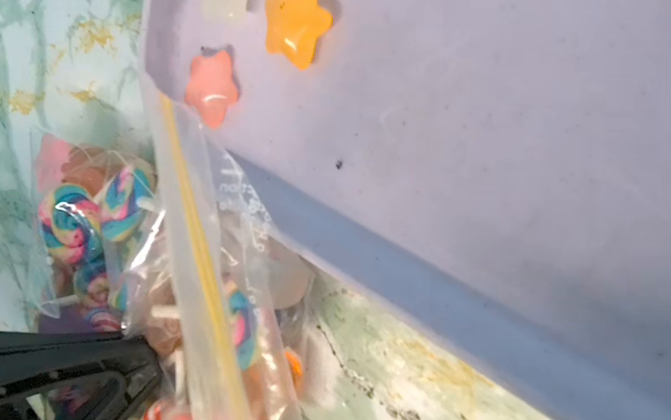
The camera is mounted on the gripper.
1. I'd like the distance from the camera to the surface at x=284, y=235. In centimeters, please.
Roughly 15.5cm.
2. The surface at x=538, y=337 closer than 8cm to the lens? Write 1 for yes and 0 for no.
0
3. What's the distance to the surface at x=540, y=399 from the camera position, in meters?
Its depth is about 0.116m.
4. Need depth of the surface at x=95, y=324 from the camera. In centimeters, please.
It's roughly 19.0cm from the lens.
